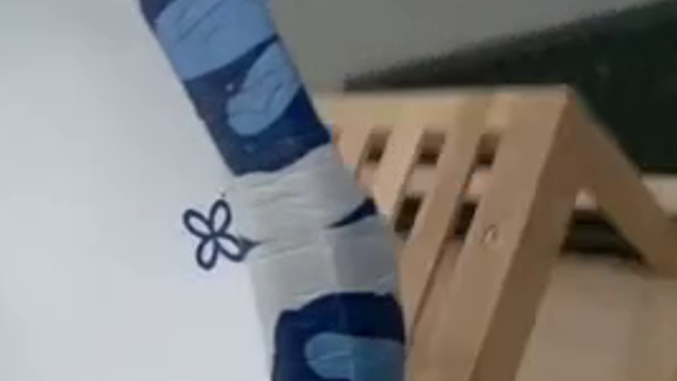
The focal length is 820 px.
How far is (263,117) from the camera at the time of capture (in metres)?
0.08

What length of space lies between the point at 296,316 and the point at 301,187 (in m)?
0.01

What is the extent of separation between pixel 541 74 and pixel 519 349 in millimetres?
654

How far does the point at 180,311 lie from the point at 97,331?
0.02m

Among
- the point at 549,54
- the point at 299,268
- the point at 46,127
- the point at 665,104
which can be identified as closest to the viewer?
the point at 299,268

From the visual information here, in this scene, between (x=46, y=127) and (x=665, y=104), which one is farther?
(x=665, y=104)

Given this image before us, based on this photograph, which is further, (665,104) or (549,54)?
(549,54)

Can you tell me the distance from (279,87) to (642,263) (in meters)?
0.40

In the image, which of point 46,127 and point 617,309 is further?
point 617,309

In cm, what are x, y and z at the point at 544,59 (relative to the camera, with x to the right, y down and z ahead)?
(20.6, -13.1, 90.7)

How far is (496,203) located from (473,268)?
2.4 cm

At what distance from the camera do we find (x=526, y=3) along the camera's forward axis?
1514 mm

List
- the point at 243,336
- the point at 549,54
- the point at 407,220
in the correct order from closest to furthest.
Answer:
the point at 243,336
the point at 407,220
the point at 549,54

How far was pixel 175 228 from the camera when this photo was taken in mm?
136

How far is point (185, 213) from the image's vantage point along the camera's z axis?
0.441 feet

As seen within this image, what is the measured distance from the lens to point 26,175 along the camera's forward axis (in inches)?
5.98

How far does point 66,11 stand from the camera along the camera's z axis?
0.14 metres

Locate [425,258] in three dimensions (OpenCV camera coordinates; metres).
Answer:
(0.030, 0.025, 0.306)

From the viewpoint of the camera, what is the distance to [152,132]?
0.14 meters

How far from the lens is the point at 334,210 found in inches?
3.09

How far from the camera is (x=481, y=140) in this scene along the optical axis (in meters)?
0.32

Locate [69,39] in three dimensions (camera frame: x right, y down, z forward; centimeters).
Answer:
(-4.7, -2.7, 14.4)
